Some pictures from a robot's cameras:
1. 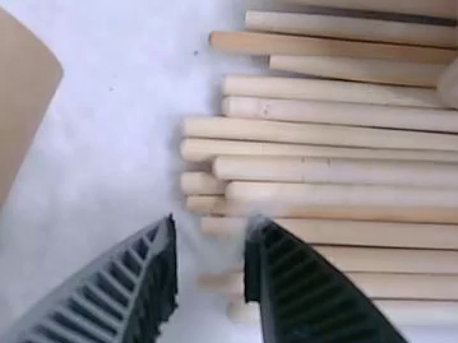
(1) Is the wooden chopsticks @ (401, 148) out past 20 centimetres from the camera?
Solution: Nope.
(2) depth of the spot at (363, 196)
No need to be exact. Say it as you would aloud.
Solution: Twelve centimetres.
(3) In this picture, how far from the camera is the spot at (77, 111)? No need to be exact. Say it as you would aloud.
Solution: Thirteen centimetres.
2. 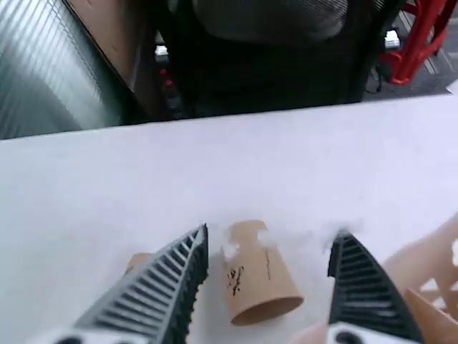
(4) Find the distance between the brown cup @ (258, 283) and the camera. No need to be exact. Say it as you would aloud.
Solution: Twenty-seven centimetres.
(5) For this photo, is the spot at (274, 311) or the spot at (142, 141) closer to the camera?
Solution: The spot at (274, 311).
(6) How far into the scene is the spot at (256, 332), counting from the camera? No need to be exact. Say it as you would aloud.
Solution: Thirty-two centimetres.
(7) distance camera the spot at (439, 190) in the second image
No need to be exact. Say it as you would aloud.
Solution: Thirty-five centimetres.
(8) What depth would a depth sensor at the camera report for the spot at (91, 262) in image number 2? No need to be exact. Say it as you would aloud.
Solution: Thirty-six centimetres.
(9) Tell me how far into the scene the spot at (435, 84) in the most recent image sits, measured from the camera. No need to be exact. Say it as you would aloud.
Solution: One hundred eleven centimetres.
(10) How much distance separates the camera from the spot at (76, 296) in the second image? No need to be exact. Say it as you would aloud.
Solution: Thirty-five centimetres.
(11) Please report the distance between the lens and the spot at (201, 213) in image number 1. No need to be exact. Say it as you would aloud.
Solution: Twelve centimetres.
